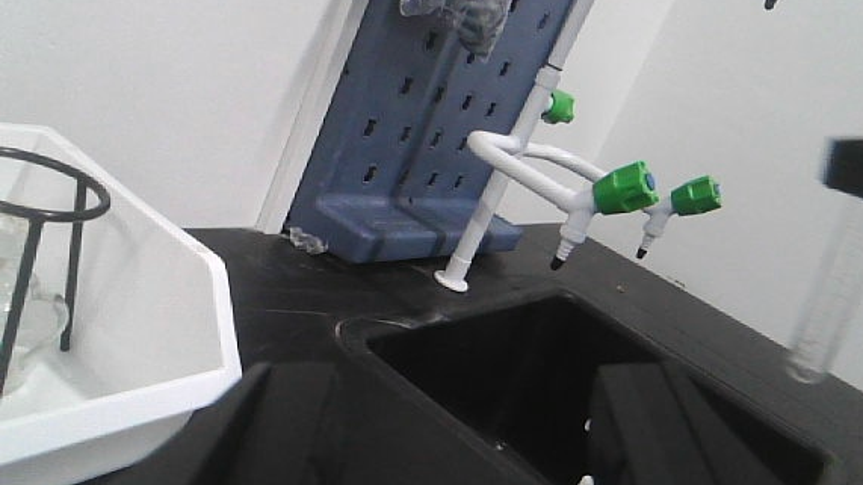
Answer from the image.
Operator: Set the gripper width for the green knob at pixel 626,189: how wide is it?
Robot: 54 mm
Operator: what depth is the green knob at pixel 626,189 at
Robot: 651 mm
